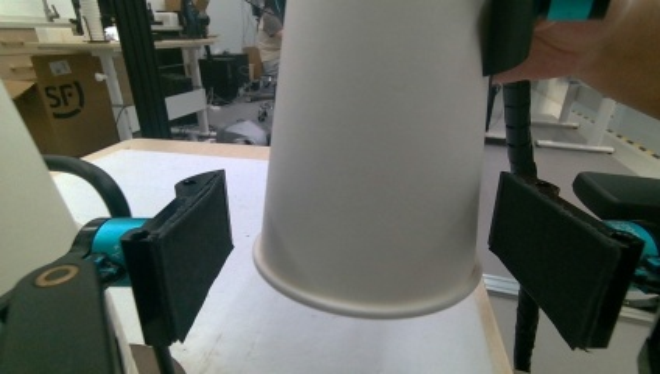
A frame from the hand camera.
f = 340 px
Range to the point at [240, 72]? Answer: 3.70m
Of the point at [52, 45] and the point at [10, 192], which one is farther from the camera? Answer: the point at [52, 45]
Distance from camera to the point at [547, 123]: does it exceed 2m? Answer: yes
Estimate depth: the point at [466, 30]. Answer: 0.08m
